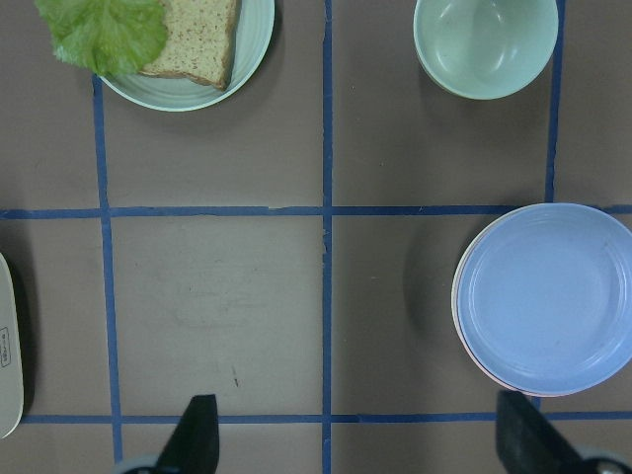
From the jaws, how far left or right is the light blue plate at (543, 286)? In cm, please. right by 23.2
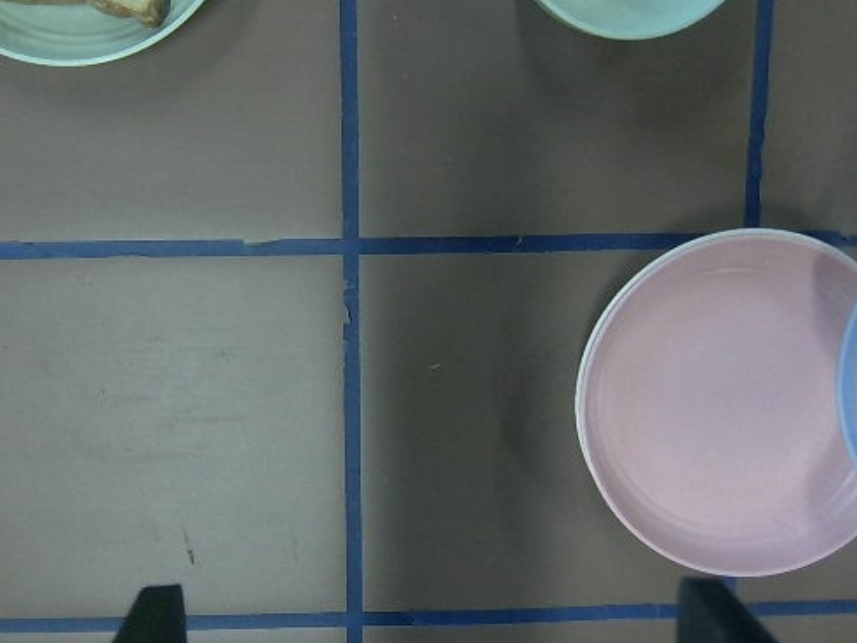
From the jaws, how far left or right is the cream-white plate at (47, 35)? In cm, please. left by 19.2
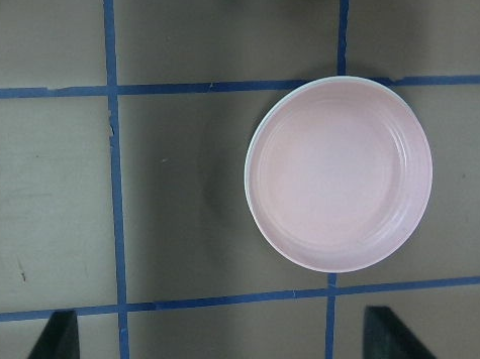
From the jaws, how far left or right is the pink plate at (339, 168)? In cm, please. right by 15.7
